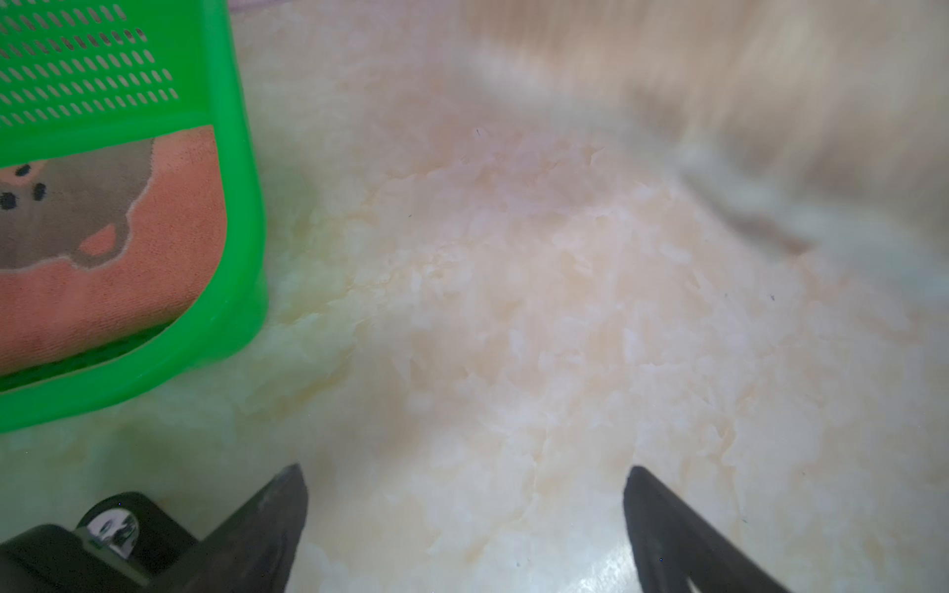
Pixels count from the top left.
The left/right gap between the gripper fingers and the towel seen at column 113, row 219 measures twenty-two centimetres to the left.
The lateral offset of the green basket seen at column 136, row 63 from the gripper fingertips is twenty-three centimetres to the left.
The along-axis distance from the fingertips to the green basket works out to twenty-two centimetres.
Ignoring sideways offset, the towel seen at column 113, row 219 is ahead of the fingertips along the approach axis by fifteen centimetres.
